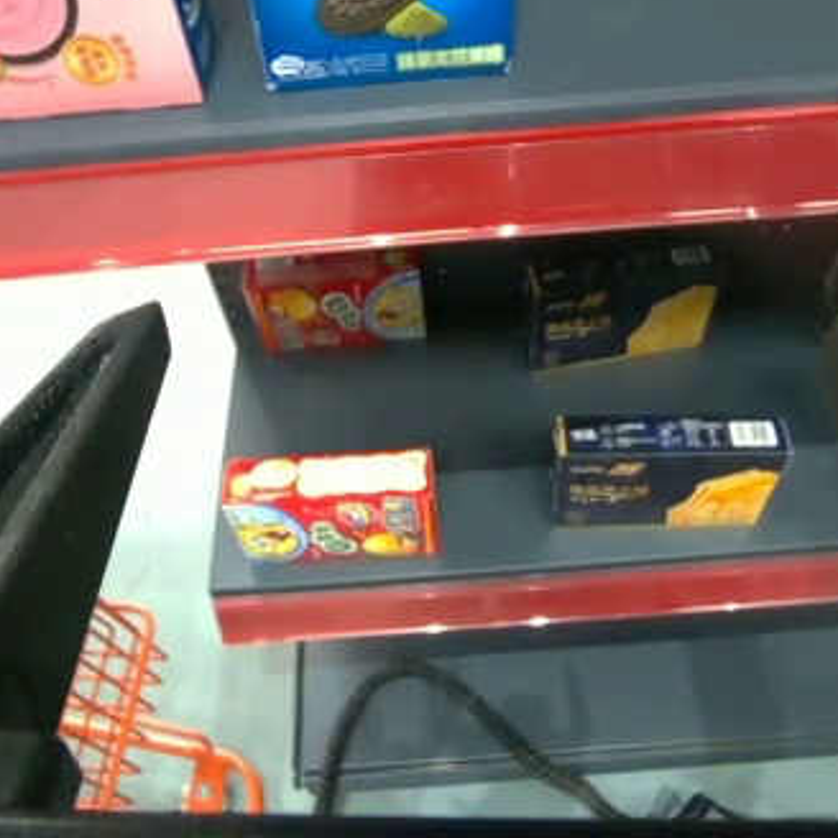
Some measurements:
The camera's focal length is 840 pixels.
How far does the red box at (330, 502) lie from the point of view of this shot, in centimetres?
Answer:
65 centimetres
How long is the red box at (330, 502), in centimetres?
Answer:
17 centimetres
